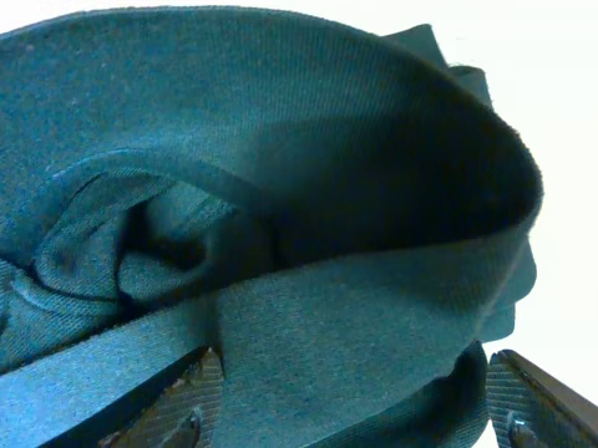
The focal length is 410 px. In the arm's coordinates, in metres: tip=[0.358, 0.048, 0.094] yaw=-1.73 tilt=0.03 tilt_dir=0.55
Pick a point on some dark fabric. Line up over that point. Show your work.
Dark fabric: pixel (247, 162)
Where the gripper would land: (353, 325)
Error right in the image ≈ -0.041 m
Error up in the image ≈ 0.031 m
Image right, in the arm's axes = (cos(yaw), sin(yaw)) = (cos(-1.73), sin(-1.73)) = (-0.159, -0.987)
Image up, in the arm's axes = (-sin(yaw), cos(yaw)) = (0.987, -0.159)
Move = error right × image right + error up × image up = -0.041 × (-0.159, -0.987) + 0.031 × (0.987, -0.159) = (0.037, 0.036) m
Target = tip + move = (0.358, 0.048) + (0.037, 0.036) = (0.395, 0.084) m
Length of the move = √(0.037² + 0.036²) = 0.052 m
Lined up before moving (within 0.02 m)? 0.052 ≥ 0.02, so no
